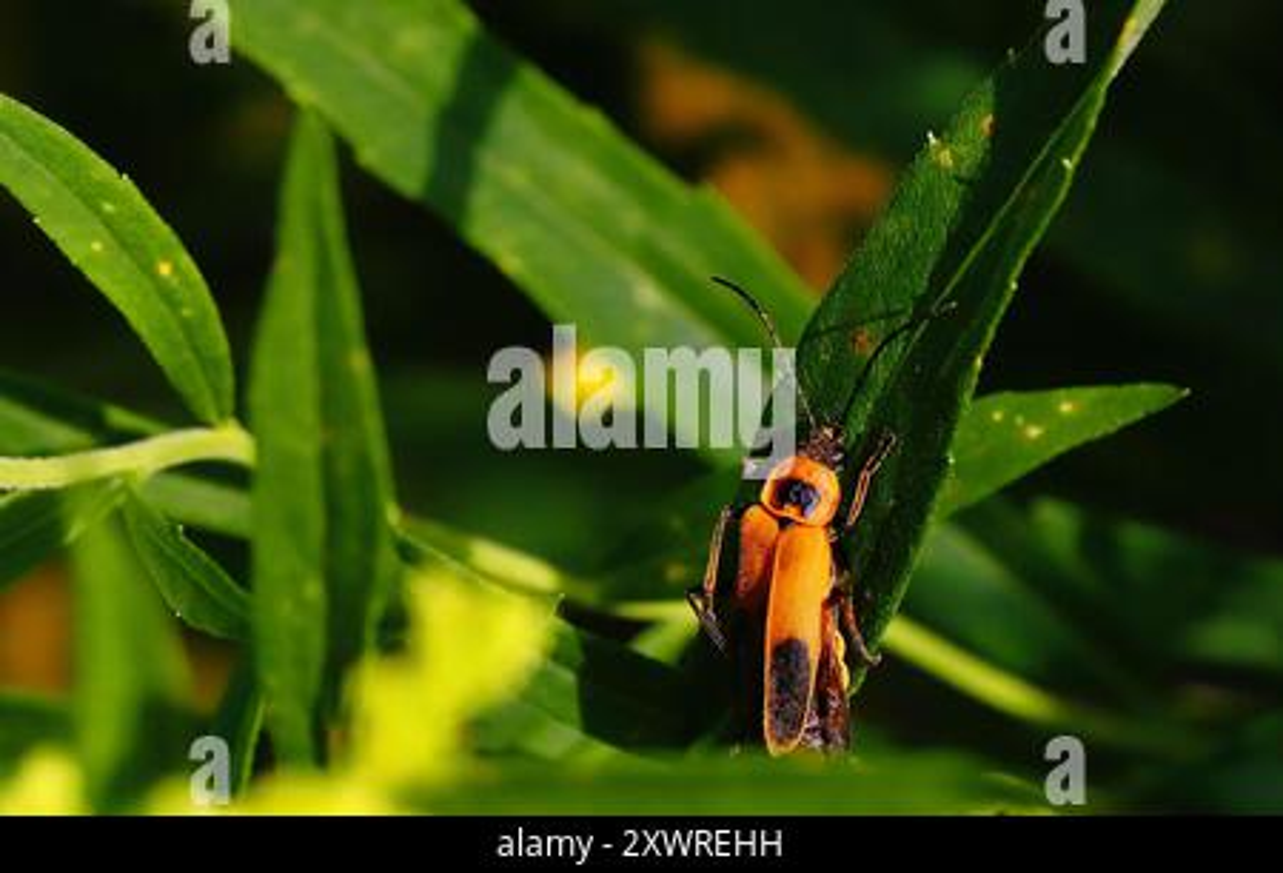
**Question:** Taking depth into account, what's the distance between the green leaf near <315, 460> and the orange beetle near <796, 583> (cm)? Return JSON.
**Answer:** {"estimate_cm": 2.3}

